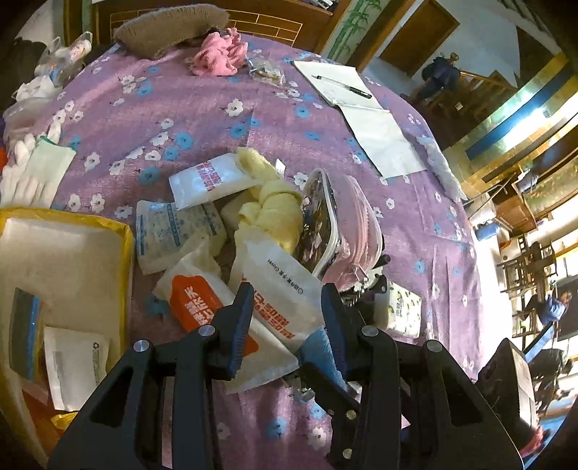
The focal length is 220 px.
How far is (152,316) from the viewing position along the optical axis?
6.08 inches

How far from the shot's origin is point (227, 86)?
0.269 meters

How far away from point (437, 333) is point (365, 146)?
316mm

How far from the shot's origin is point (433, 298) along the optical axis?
0.271m

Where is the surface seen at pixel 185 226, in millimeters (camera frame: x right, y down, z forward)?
(-83, -8, 170)

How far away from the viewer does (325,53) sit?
88.2 cm

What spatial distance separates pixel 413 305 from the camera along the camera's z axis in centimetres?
22.1

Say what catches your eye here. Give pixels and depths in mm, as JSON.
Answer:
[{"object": "desk", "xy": [216, 119], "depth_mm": 244}, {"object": "crumpled pale-yellow cloth", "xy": [271, 209], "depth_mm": 163}, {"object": "yellow-rimmed white tray", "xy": [126, 246], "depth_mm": 133}]

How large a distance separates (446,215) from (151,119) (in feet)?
1.724

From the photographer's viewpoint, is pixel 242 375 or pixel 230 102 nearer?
pixel 242 375

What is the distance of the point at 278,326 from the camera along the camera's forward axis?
133mm

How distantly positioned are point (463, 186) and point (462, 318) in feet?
6.586

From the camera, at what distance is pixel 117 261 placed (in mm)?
152

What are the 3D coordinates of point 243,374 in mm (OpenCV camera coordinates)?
(-29, 94, 129)

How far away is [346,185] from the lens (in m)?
0.148

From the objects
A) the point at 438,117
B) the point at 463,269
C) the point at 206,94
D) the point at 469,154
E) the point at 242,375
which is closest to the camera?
the point at 242,375

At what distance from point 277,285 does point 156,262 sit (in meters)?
0.109
